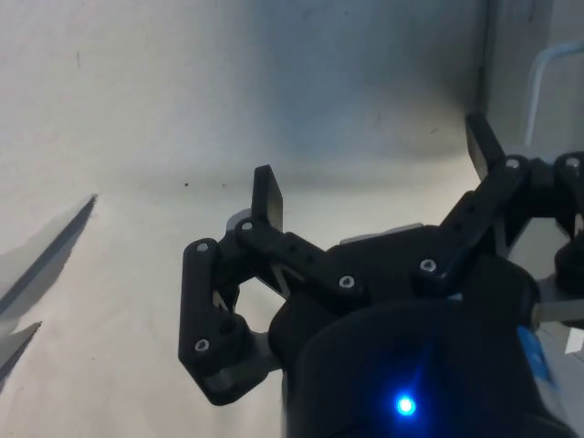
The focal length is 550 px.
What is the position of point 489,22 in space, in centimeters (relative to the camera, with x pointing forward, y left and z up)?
(52.0, -18.1, 19.2)

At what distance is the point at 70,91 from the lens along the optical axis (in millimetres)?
374

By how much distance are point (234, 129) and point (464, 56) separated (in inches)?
9.54

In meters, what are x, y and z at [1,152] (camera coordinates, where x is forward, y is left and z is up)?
(0.372, 0.195, 0.050)

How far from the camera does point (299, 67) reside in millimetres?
452

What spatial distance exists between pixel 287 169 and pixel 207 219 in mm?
84

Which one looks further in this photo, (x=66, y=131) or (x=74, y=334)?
(x=74, y=334)

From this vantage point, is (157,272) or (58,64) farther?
(157,272)

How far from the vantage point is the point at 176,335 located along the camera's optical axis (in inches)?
20.85

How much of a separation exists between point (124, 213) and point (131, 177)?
0.03m

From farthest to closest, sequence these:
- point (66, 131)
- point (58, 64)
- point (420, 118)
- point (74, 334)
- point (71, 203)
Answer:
point (420, 118)
point (74, 334)
point (71, 203)
point (66, 131)
point (58, 64)

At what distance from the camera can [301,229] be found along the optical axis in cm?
54.1

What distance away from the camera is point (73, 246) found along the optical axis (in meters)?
0.43

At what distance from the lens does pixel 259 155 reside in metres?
0.47

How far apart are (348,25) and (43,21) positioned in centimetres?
23.0

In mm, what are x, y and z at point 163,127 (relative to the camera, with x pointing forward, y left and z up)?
(419, 98, 76)

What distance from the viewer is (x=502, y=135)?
56.3cm

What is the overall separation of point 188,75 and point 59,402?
1.028ft

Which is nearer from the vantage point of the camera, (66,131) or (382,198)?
(66,131)

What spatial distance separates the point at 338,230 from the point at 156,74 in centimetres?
25.0

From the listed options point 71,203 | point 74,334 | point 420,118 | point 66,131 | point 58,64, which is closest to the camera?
point 58,64

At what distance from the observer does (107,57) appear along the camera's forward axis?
14.75 inches

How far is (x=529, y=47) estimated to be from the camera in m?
0.49
